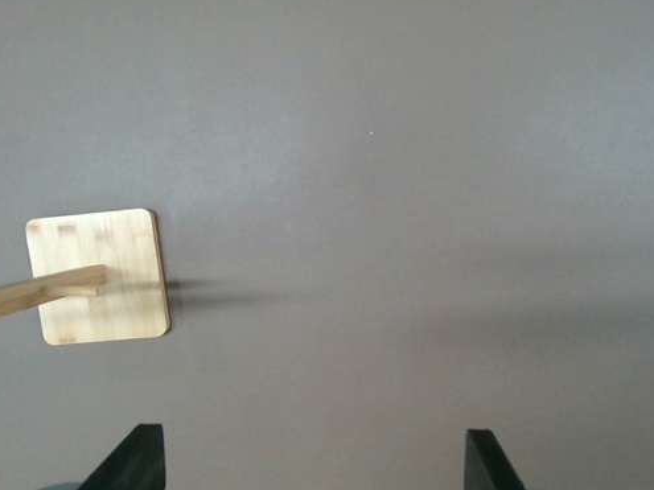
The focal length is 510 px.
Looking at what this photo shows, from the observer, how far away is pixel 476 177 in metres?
0.609

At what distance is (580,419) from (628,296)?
16.5 cm

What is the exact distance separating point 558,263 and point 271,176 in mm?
364

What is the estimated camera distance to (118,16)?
2.047 ft

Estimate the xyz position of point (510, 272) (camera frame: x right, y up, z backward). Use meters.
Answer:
(0.225, -0.034, -0.615)

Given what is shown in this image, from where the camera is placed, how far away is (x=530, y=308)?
24.28 inches

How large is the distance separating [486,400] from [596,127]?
0.357 meters

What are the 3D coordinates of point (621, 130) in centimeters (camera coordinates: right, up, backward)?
(34.9, 13.6, -59.4)

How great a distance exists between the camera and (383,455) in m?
0.644

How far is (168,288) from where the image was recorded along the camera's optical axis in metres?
0.646

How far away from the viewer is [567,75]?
59.4cm

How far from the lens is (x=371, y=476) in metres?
0.647

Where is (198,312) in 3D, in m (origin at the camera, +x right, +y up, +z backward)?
(-0.160, -0.085, -0.646)

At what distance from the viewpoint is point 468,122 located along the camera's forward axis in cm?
60.5

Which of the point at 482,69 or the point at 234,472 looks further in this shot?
the point at 234,472

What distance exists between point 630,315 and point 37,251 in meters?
0.735

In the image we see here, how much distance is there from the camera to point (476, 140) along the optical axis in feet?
1.989

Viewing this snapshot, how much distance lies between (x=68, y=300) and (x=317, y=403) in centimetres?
33.7

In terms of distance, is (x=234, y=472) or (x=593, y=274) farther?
(x=234, y=472)

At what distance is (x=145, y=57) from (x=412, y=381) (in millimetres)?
510
